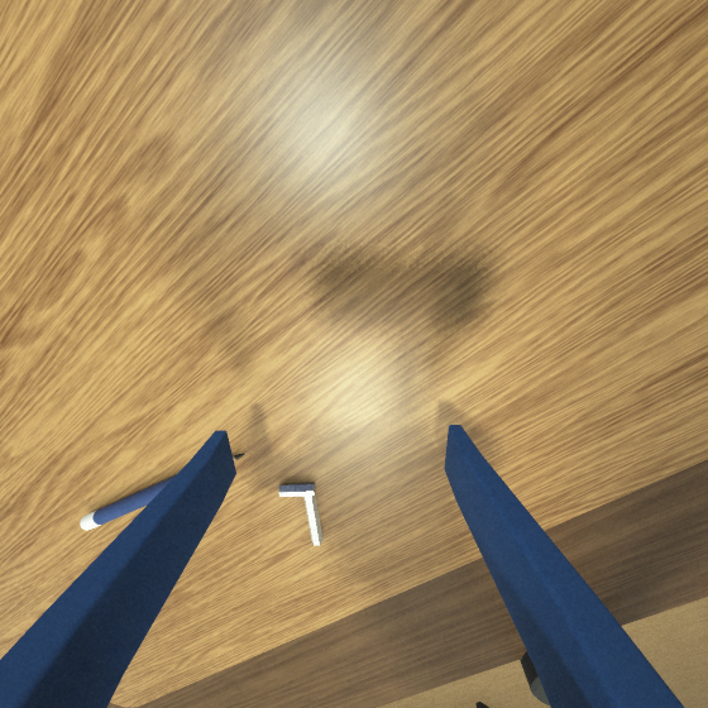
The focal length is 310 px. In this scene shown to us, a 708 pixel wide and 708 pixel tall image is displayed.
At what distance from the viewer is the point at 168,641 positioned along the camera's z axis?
27.8 centimetres

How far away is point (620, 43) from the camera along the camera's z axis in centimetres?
10.3

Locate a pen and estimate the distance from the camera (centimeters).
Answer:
[127, 503], 18.9 centimeters

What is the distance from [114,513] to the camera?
0.191 m

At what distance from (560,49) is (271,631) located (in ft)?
1.337

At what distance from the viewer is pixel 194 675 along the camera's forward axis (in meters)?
0.306

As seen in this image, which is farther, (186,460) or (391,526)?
(391,526)

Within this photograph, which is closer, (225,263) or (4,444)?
(225,263)

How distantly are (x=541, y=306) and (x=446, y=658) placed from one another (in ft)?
1.102

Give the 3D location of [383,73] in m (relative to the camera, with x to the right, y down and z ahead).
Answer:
(0.010, -0.098, 0.107)

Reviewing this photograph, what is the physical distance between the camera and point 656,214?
0.125m

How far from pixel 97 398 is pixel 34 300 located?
56 millimetres

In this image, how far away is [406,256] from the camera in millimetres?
133

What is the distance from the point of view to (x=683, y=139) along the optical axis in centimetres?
11.4

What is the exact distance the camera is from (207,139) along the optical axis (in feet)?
0.381

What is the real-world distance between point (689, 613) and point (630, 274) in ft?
9.097

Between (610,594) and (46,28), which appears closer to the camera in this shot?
(46,28)

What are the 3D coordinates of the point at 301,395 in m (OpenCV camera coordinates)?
(-0.028, 0.022, 0.164)

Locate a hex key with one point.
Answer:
[310, 503]
